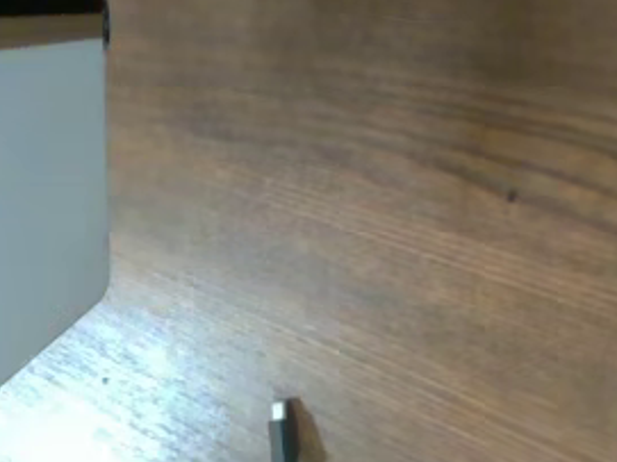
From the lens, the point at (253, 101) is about 29.5cm away.
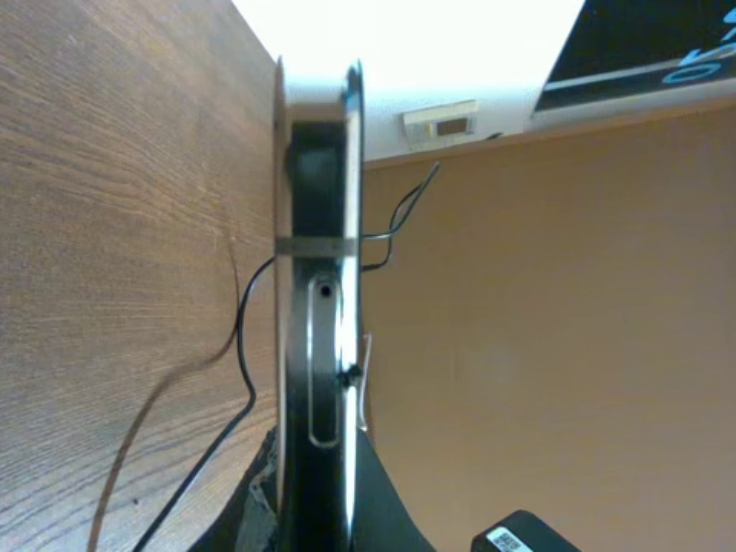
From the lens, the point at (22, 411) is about 19.2cm away.
